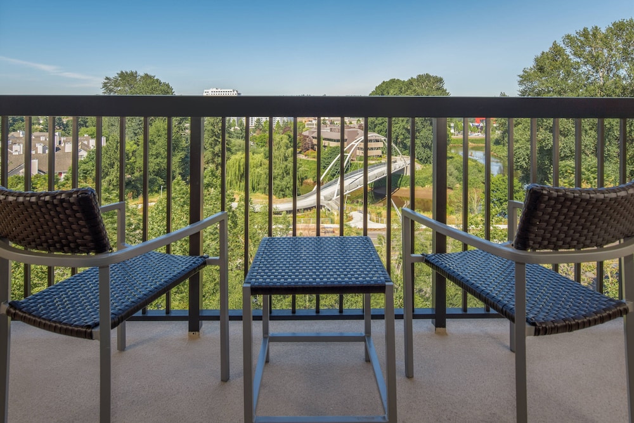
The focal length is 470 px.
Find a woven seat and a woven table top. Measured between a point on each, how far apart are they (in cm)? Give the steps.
Woven seat: pixel (539, 292), depth: about 145.9 cm
Woven table top: pixel (317, 266), depth: about 149.1 cm
Offset in the image plane: about 69.6 cm
Depth offset = 149.1 - 145.9 = 3.2 cm
Straight-line distance = sqrt(offset in the image plane^2 + depth offset^2) = sqrt(69.6^2 + 3.2^2) = 69.7 cm
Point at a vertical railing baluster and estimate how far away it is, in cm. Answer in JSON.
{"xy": [196, 216], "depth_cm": 205.9}
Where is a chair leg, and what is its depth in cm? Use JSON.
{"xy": [407, 299], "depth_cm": 176.6}
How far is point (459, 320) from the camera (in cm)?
224.3
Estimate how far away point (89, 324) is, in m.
1.283
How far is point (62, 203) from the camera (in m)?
1.199
